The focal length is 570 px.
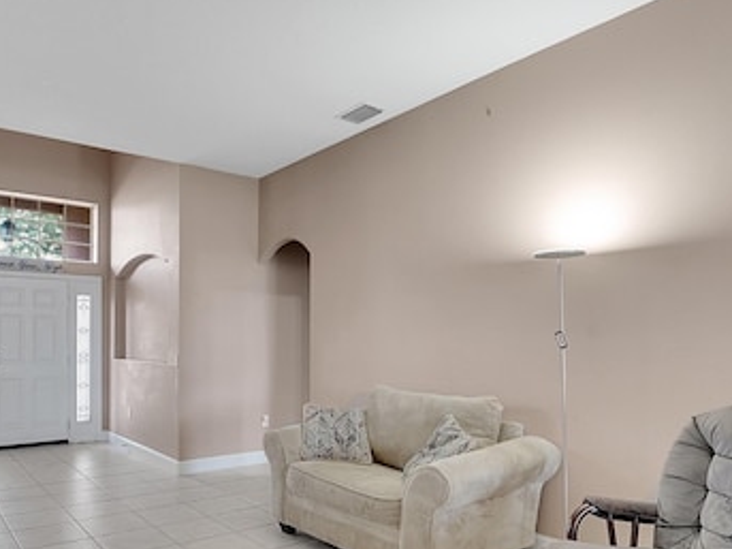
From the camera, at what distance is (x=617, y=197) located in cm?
332

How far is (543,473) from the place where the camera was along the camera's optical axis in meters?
3.16

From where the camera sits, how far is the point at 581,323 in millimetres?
3366

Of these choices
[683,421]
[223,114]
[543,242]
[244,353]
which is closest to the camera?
[683,421]

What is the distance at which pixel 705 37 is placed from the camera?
310cm

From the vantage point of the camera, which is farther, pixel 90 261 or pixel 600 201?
pixel 90 261

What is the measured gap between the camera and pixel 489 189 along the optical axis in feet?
12.9

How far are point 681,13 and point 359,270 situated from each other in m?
2.59

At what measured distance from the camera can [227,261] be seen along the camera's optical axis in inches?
224

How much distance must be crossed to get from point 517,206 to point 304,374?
3.20m

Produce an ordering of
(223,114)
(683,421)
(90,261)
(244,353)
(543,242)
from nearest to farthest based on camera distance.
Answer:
(683,421)
(543,242)
(223,114)
(244,353)
(90,261)

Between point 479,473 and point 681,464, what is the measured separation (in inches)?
33.3

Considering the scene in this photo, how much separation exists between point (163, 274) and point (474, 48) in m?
3.69

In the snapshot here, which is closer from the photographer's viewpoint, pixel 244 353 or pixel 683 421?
pixel 683 421

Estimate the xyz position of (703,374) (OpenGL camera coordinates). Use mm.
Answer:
(1590, -503, -2909)

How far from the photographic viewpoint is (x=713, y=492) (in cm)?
235

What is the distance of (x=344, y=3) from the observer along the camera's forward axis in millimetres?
3033

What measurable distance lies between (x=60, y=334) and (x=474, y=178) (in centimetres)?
524

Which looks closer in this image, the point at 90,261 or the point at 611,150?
the point at 611,150

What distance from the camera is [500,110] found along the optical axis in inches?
154

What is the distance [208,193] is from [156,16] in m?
2.72

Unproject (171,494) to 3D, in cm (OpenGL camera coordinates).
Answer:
(-161, -182, -437)

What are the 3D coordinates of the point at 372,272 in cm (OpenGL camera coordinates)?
(2, -1, -468)
